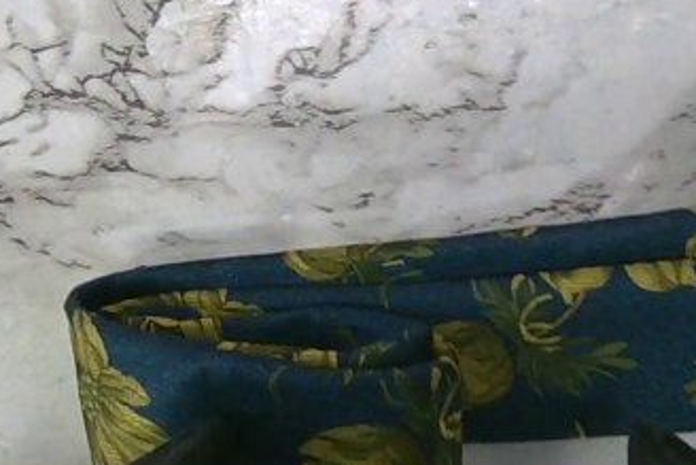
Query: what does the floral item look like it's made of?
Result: fabric
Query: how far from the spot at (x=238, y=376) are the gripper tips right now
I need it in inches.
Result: Approx. 1.4 inches
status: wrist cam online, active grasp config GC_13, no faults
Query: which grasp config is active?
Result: GC_13
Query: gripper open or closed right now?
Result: open
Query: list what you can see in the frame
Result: folded blue floral cloth, marbled surface, dark gripper tips
